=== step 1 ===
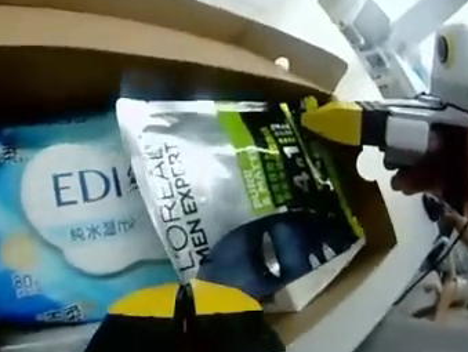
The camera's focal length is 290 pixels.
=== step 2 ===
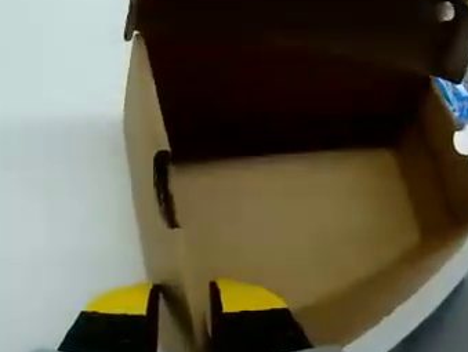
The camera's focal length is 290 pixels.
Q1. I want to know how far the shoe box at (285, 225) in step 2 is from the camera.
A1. 0.200 meters

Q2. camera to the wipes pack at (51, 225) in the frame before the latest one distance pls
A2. 0.122 meters

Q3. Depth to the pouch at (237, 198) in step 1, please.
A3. 0.156 meters

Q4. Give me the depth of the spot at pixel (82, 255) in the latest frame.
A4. 0.152 meters

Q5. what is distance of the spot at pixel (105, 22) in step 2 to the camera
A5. 0.228 meters

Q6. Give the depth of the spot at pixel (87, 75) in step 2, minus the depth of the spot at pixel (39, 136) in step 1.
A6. 0.069 meters

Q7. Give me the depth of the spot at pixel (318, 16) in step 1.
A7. 0.781 meters

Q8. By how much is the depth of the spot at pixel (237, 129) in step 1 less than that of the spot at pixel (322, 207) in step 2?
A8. 0.038 meters

